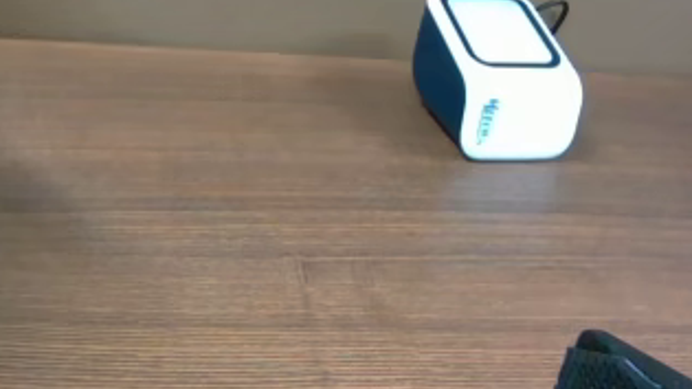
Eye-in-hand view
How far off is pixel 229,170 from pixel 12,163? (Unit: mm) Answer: 138 mm or so.
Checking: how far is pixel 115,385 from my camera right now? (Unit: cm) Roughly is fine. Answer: Around 30 cm.
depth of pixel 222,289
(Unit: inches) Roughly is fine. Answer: It's roughly 14 in from the lens.
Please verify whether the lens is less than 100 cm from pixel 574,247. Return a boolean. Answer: True
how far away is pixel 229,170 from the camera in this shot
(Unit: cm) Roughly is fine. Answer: That's 46 cm.
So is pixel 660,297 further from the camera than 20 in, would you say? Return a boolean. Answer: False
